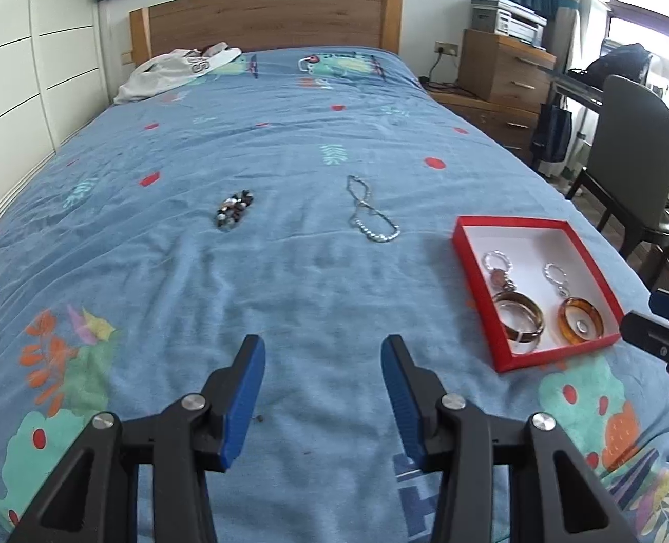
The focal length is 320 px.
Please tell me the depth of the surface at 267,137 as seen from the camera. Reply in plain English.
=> Approximately 24.3 inches.
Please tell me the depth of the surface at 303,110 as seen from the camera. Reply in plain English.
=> Approximately 30.4 inches.
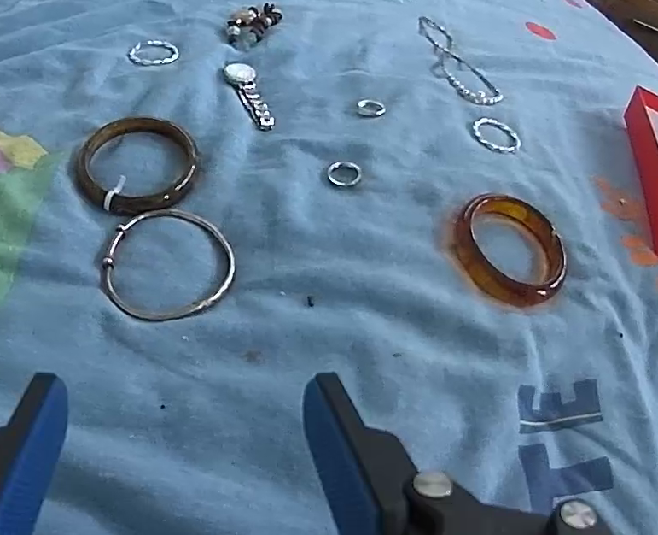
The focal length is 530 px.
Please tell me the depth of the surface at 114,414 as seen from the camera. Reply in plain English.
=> Approximately 7.9 inches.
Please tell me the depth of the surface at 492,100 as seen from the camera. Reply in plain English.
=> Approximately 16.5 inches.
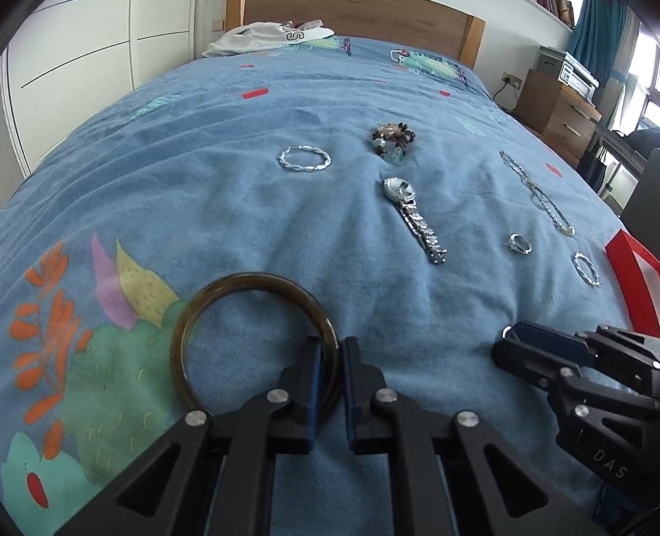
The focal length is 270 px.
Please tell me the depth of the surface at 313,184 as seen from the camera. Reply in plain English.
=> Approximately 6.7 inches.
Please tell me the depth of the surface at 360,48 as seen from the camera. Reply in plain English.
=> Approximately 35.4 inches.
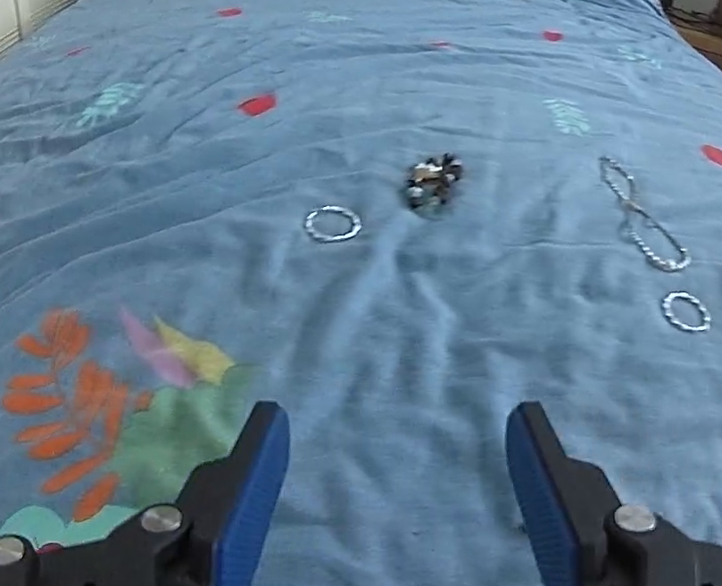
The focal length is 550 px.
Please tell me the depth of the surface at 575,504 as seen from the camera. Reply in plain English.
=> Approximately 3.1 inches.
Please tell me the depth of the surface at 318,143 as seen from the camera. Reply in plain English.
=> Approximately 18.8 inches.
